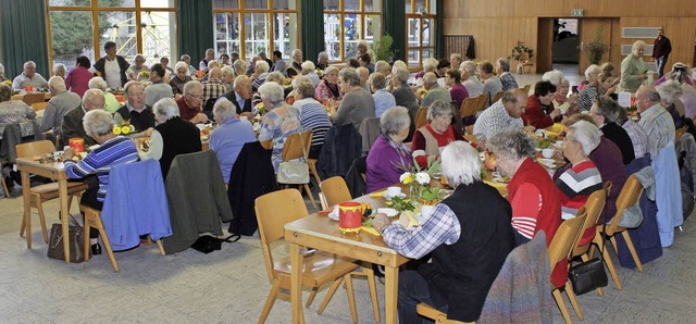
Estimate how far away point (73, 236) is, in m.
5.500
